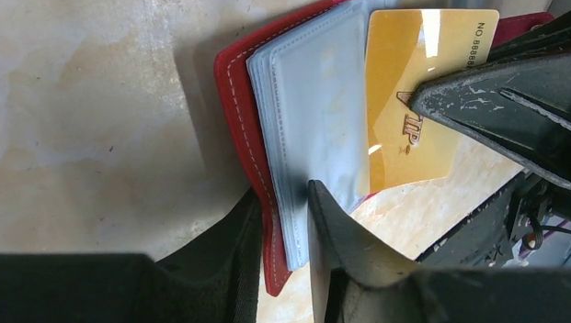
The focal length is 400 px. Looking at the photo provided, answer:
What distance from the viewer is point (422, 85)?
0.554 ft

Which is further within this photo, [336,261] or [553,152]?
[553,152]

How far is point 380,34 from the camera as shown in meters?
0.154

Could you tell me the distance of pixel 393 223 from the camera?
23.9 cm

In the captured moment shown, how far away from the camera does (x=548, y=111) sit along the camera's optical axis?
16.4 cm

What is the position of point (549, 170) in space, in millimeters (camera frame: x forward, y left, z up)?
(174, -116, -4)

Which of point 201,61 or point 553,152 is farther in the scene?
point 553,152

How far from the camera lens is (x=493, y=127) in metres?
0.177

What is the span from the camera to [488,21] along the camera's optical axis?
15.6 cm

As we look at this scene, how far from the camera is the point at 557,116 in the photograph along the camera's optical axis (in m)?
0.163

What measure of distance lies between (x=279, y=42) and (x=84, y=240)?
8.2 cm

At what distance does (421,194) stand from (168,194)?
0.566 ft

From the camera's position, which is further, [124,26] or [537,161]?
[537,161]

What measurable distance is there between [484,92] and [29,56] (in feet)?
0.533

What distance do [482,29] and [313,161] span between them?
88 millimetres

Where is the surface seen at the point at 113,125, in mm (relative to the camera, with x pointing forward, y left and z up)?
(108, 47, 10)

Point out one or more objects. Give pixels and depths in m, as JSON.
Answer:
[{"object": "red cover", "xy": [237, 106], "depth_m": 0.120}]

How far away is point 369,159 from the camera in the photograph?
0.601 ft
